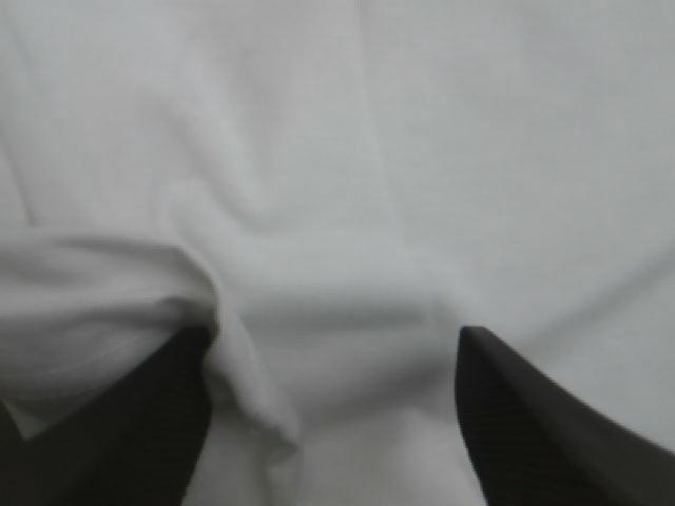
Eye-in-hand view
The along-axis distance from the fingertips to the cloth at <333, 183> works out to 1 in.
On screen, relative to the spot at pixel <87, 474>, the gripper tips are higher.
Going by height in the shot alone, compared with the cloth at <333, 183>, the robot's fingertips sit lower.
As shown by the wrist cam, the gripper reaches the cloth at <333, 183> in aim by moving up.
